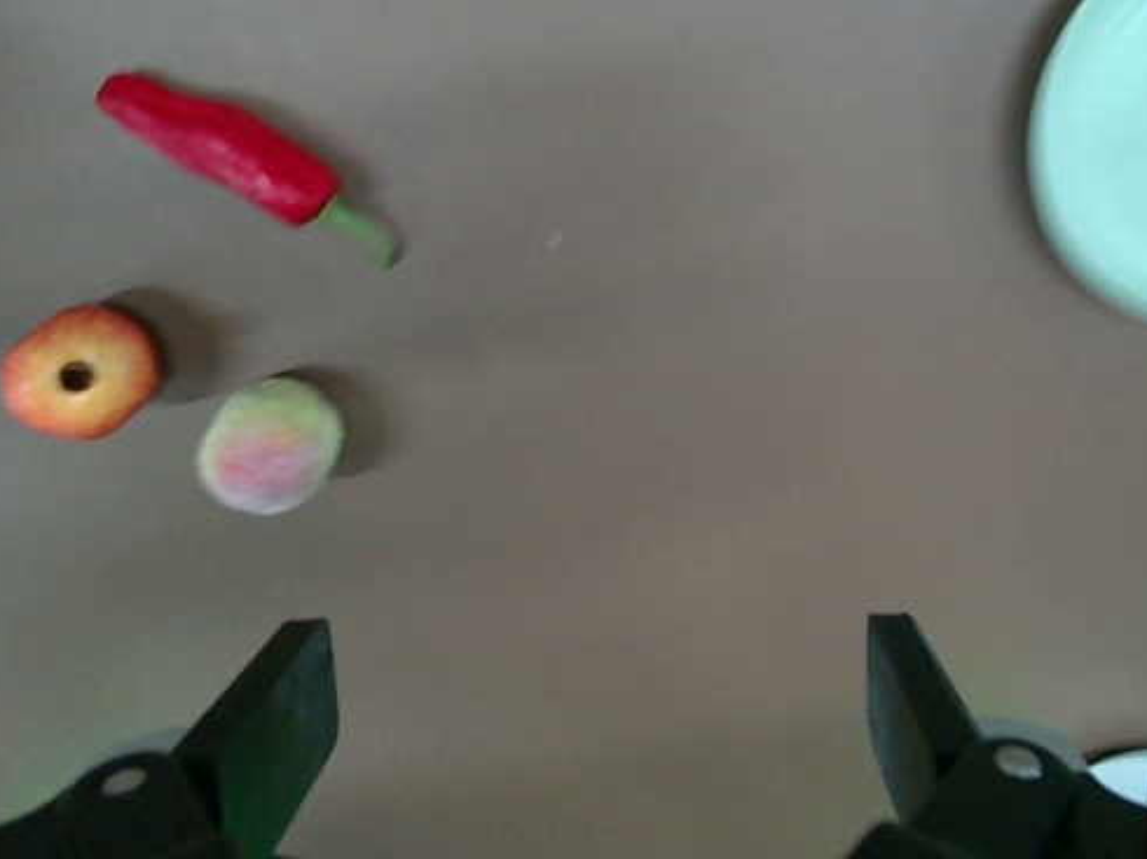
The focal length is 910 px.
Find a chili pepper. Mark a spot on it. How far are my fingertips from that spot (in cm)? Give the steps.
Where the fingertips would meet: at (601, 630), depth ≈ 16.4 cm
Chili pepper: at (221, 143), depth ≈ 46.7 cm
Ahead = object depth − fingertip depth = 46.7 − 16.4 = 30.3 cm
Right of the fingertips ≈ -21.7 cm
Down from the fingertips ≈ -14.1 cm
Straight-line distance = √(ahead² + right² + down²) = √(30.3² + (-21.7)² + (-14.1)²) = 39.8 cm
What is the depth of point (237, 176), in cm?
47.2
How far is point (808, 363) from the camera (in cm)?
53.4
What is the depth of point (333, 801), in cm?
68.0
